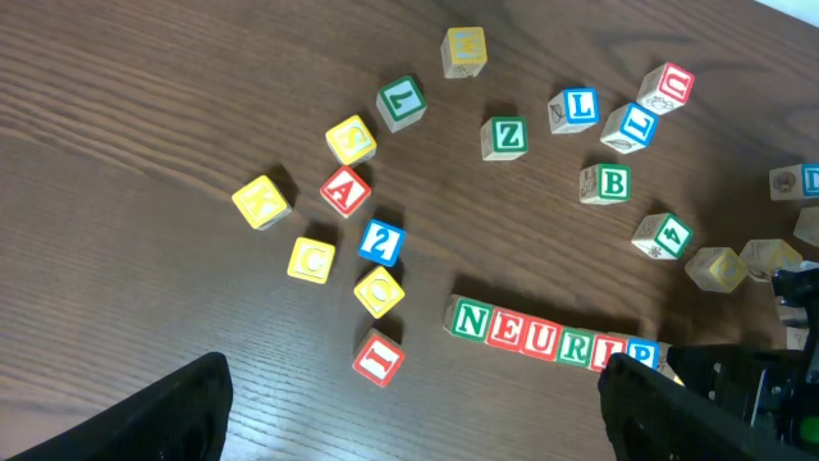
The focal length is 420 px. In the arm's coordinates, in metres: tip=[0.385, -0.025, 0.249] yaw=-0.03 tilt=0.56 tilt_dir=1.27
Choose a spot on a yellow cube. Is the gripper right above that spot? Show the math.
Yellow cube: at (379, 293)
Going straight down, the gripper lands at: (361, 297)
Offset right in the image ≈ 0.013 m
Offset up in the image ≈ 0.003 m
Image right, in the arm's axes = (cos(yaw), sin(yaw)) = (cos(-0.03), sin(-0.03)) = (1.000, -0.030)
Image up, in the arm's axes = (-sin(yaw), cos(yaw)) = (0.030, 1.000)
Move = offset right * image right + offset up * image up = 0.013 * (1.000, -0.030) + 0.003 * (0.030, 1.000) = (0.013, 0.003) m
Goal = tip + move = (0.385, -0.025) + (0.013, 0.003) = (0.398, -0.022) m
Length of the move = sqrt(0.013^2 + 0.003^2) = 0.013 m
Lined up (within 0.02 m)? 0.013 < 0.02, so yes
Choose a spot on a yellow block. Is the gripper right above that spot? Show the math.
Yellow block: at (311, 260)
Going straight down, the gripper lands at: (361, 297)
Offset right in the image ≈ -0.039 m
Offset up in the image ≈ 0.028 m
Image right, in the arm's axes = (cos(yaw), sin(yaw)) = (cos(-0.03), sin(-0.03)) = (1.000, -0.030)
Image up, in the arm's axes = (-sin(yaw), cos(yaw)) = (0.030, 1.000)
Move = offset right * image right + offset up * image up = -0.039 * (1.000, -0.030) + 0.028 * (0.030, 1.000) = (-0.038, 0.029) m
Goal = tip + move = (0.385, -0.025) + (-0.038, 0.029) = (0.347, 0.004) m
Length of the move = sqrt((-0.038)^2 + 0.029^2) = 0.048 m
Lined up (within 0.02 m)? 0.048 >= 0.02, so no
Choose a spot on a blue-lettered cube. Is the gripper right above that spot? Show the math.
Blue-lettered cube: at (572, 106)
Going straight down, the gripper lands at: (361, 297)
Offset right in the image ≈ 0.172 m
Offset up in the image ≈ 0.160 m
Image right, in the arm's axes = (cos(yaw), sin(yaw)) = (cos(-0.03), sin(-0.03)) = (1.000, -0.030)
Image up, in the arm's axes = (-sin(yaw), cos(yaw)) = (0.030, 1.000)
Move = offset right * image right + offset up * image up = 0.172 * (1.000, -0.030) + 0.160 * (0.030, 1.000) = (0.177, 0.155) m
Goal = tip + move = (0.385, -0.025) + (0.177, 0.155) = (0.562, 0.130) m
Length of the move = sqrt(0.177^2 + 0.155^2) = 0.235 m
Lined up (within 0.02 m)? 0.235 >= 0.02, so no
